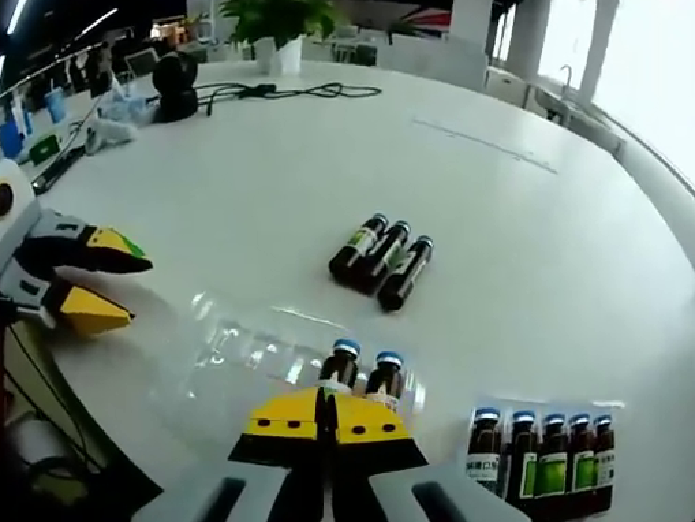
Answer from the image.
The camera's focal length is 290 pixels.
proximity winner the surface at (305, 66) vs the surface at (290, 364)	the surface at (290, 364)
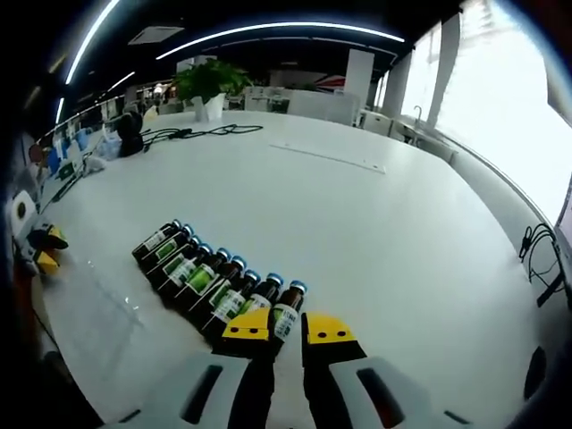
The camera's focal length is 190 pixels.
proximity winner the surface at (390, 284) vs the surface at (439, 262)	the surface at (390, 284)
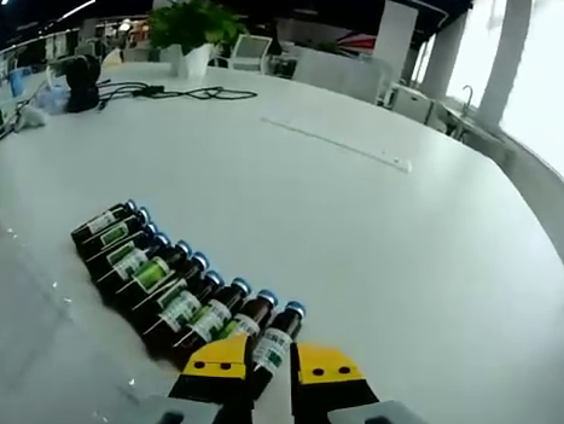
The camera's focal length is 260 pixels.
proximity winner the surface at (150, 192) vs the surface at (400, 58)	the surface at (150, 192)
